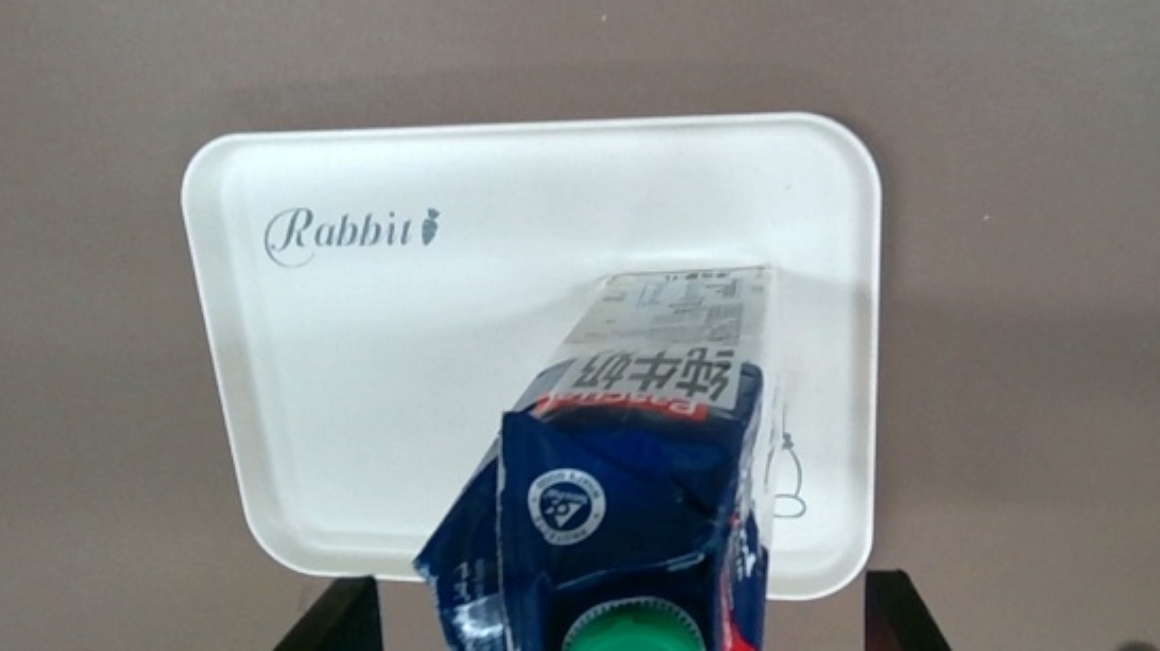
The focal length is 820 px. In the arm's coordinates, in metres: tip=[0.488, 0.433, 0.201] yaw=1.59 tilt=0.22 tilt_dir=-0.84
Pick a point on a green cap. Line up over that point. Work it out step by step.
Green cap: pixel (620, 613)
Spot straight below the gripper: (628, 572)
Offset right in the image ≈ -0.001 m
Offset up in the image ≈ -0.005 m
Image right, in the arm's axes = (cos(yaw), sin(yaw)) = (cos(1.59), sin(1.59)) = (-0.019, 1.000)
Image up, in the arm's axes = (-sin(yaw), cos(yaw)) = (-1.000, -0.019)
Move = offset right * image right + offset up * image up = -0.001 * (-0.019, 1.000) + (-0.005) * (-1.000, -0.019) = (0.005, -0.001) m
Target = tip + move = (0.488, 0.433) + (0.005, -0.001) = (0.493, 0.432) m
Length of the move = sqrt(0.005^2 + (-0.001)^2) = 0.005 m
Lined up before the move (within 0.02 m)? 0.005 < 0.02, so yes
